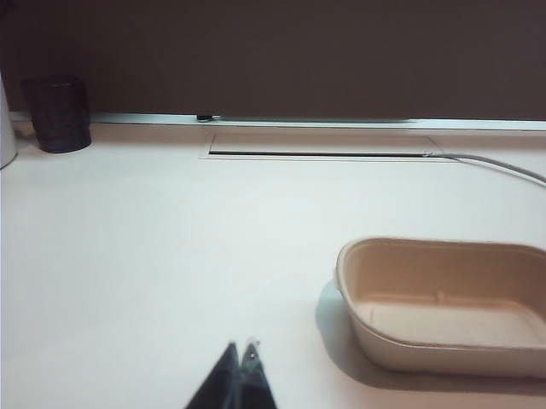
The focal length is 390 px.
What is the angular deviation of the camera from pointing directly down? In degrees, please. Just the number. 60
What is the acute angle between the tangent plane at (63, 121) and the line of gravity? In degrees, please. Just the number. 4
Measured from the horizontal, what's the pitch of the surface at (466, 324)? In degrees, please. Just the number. 0
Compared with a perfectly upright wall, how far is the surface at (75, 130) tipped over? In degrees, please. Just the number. 4
